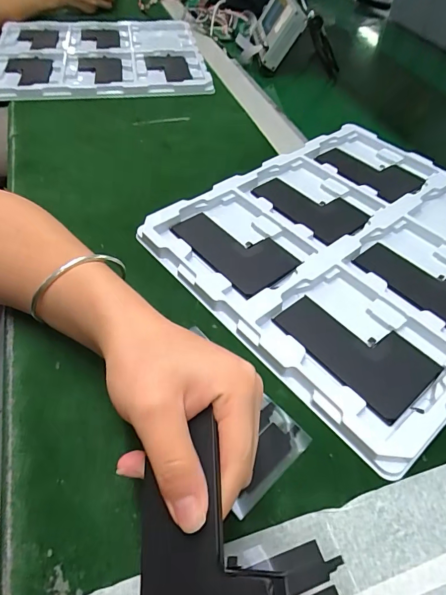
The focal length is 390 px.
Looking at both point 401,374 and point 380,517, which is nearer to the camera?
point 380,517

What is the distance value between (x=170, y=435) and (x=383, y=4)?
4.107ft

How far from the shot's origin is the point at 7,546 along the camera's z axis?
0.659ft

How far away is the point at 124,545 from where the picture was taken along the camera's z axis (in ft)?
0.670

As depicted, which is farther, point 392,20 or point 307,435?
point 392,20

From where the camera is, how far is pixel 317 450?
242 millimetres

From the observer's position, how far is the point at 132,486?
22.0 cm

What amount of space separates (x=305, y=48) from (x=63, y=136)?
411mm

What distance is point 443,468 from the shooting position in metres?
0.238

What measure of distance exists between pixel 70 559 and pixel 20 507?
1.58 inches

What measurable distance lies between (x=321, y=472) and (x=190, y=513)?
0.110 metres

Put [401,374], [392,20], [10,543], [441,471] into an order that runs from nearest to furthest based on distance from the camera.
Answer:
[10,543] < [441,471] < [401,374] < [392,20]

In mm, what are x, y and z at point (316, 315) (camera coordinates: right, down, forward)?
(73, 14, 303)

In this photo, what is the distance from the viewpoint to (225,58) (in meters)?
0.657

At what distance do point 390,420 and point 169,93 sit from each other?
0.534 metres

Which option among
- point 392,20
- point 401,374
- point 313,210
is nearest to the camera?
point 401,374

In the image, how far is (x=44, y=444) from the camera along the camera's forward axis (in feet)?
0.768

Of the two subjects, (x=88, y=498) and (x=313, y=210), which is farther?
(x=313, y=210)

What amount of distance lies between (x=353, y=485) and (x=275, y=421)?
0.058m

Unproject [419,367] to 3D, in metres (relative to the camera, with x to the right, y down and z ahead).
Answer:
(0.142, 0.050, 0.279)

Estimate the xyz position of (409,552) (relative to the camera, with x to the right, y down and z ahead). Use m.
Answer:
(0.101, 0.138, 0.210)

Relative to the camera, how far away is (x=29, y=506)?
0.211 metres

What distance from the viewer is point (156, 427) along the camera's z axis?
16.0cm
